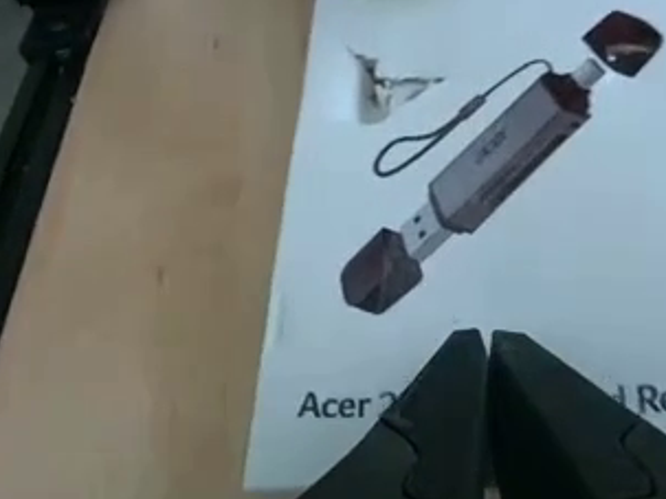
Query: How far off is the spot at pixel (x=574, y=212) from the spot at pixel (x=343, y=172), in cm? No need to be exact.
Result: 5 cm
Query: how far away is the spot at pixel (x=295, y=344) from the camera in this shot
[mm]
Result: 125 mm
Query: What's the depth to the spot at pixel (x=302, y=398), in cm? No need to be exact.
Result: 12 cm
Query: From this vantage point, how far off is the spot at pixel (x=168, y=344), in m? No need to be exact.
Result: 0.14 m
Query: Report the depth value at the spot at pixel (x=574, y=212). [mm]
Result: 121 mm
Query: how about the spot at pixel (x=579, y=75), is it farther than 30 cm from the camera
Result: No
